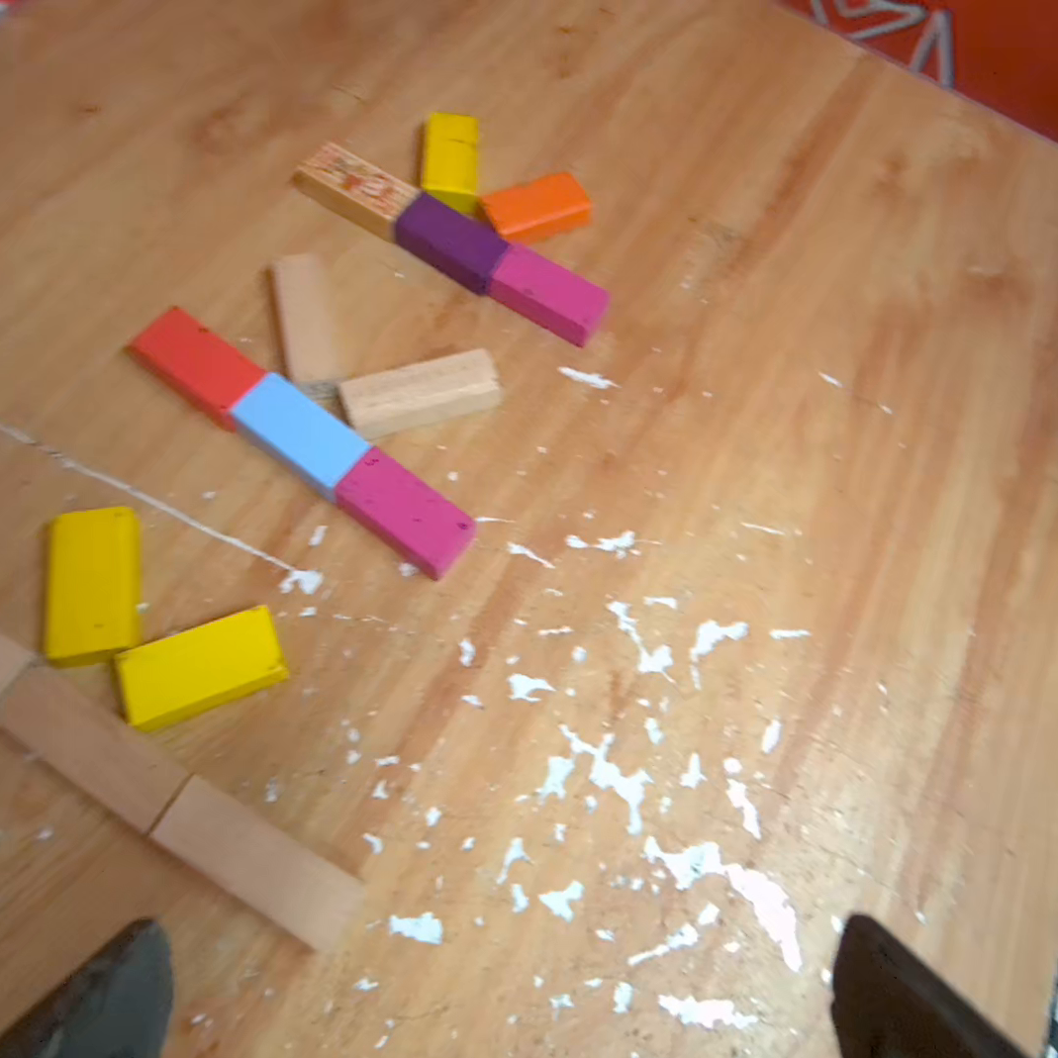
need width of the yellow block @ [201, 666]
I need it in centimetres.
3.2 cm.
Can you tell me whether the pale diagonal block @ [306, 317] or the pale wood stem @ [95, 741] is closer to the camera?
The pale wood stem.
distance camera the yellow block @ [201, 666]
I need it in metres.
0.262 m.
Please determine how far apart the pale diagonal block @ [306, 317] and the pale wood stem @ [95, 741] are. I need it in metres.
0.204 m.
